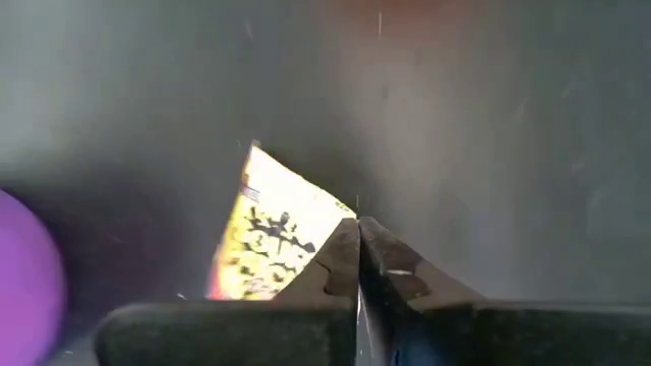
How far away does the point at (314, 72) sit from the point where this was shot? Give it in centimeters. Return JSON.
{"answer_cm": 15.8}
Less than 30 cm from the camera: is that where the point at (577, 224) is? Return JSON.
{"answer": true}
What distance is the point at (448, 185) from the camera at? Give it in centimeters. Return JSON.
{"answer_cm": 15.5}
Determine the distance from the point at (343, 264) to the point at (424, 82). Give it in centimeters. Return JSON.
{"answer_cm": 11.4}
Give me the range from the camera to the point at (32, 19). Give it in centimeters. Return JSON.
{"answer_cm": 16.5}
